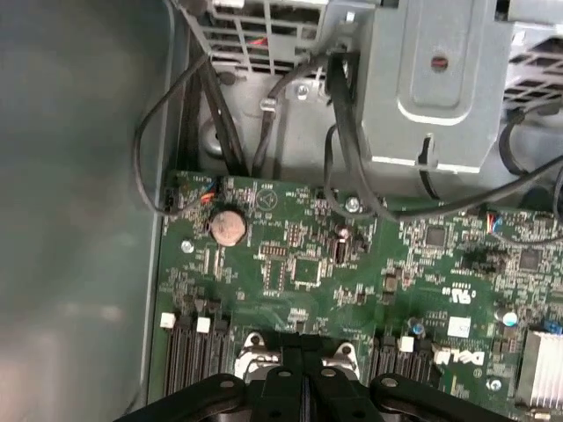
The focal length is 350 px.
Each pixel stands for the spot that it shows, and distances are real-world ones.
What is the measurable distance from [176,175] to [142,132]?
45 millimetres

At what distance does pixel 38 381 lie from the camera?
115 mm

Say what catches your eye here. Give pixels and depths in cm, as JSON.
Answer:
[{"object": "grey metal drive cage", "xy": [431, 83], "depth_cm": 12.1}]

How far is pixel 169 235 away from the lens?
0.692 ft

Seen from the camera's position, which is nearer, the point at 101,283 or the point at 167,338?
the point at 101,283

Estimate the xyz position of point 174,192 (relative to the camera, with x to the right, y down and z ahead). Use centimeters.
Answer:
(-6.3, -1.4, 20.6)

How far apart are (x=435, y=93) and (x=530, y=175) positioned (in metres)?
0.107

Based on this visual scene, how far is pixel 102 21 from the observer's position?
128 millimetres

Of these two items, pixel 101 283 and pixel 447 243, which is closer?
pixel 101 283

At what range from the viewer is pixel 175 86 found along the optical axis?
18.0 cm

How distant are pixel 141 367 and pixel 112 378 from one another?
0.039 m

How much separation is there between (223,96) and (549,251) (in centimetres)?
22.2

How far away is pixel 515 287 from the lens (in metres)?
0.210

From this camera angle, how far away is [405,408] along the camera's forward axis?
3.99 inches

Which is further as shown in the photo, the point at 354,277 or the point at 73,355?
the point at 354,277

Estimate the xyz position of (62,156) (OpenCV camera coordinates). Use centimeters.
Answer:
(-7.2, -1.9, 11.3)

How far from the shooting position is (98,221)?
0.141m

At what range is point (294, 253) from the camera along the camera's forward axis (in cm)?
21.1
